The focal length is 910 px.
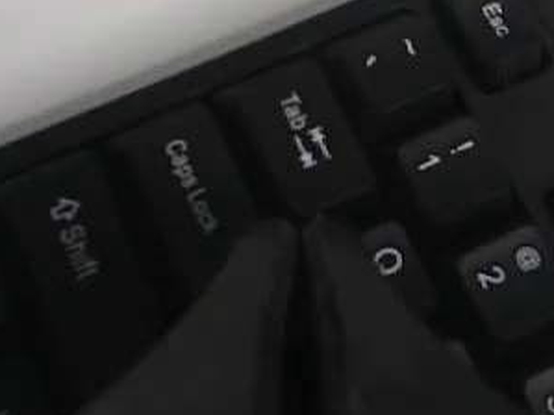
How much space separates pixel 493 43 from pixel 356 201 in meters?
0.04

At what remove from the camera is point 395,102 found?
144mm

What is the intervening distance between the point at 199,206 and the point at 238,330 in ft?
0.17

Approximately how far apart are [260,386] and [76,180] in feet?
0.23

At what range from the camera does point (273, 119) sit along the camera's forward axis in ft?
0.47

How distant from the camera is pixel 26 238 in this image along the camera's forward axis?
0.14m

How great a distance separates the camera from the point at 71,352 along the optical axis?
13.3cm

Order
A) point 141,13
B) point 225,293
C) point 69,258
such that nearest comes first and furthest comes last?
point 225,293 < point 69,258 < point 141,13

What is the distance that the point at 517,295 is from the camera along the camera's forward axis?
0.455ft

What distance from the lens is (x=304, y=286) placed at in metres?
0.10

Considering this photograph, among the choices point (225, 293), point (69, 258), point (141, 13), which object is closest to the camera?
point (225, 293)

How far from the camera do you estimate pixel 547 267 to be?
0.14 meters

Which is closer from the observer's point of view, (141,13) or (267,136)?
(267,136)

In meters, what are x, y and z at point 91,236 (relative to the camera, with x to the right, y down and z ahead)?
(-0.027, 0.004, 0.137)

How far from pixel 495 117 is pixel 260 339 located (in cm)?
7.6

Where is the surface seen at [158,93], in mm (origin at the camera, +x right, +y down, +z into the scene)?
(-19, -18, 147)

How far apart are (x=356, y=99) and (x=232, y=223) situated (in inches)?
1.11

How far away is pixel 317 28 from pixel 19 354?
68mm

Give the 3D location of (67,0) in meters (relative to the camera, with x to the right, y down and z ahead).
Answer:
(-0.039, -0.038, 0.165)

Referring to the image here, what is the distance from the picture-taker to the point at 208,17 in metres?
0.17

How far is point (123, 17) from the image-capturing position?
0.542 feet

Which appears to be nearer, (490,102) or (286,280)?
(286,280)

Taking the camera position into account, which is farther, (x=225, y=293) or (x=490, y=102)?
(x=490, y=102)
